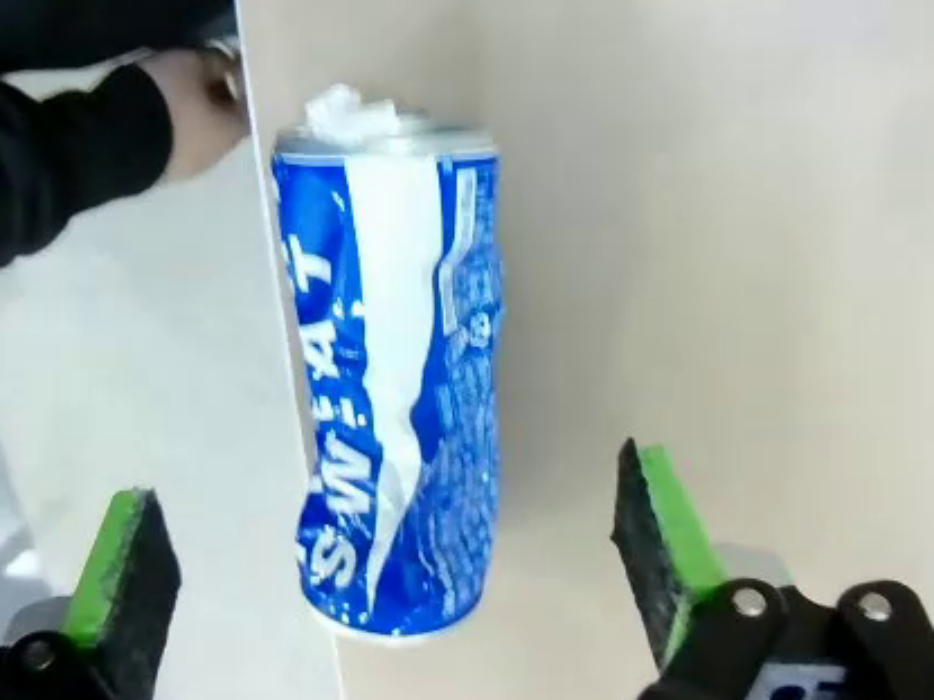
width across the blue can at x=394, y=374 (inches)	1.7
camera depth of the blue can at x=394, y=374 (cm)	16.9
